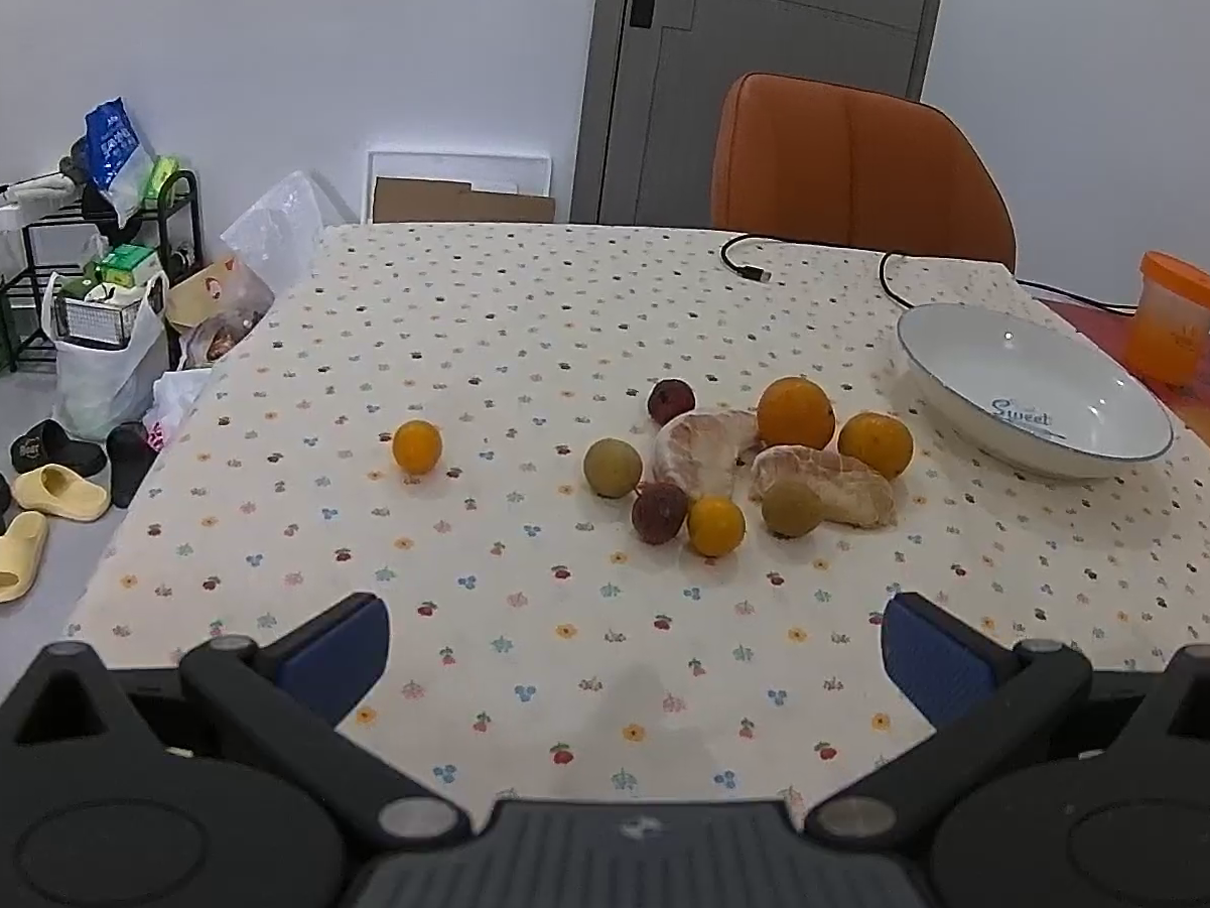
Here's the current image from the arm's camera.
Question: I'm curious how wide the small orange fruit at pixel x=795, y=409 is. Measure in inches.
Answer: ~1.6 inches

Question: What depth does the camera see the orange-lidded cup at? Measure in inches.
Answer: ~22.0 inches

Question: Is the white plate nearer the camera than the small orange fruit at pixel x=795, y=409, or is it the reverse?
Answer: The small orange fruit

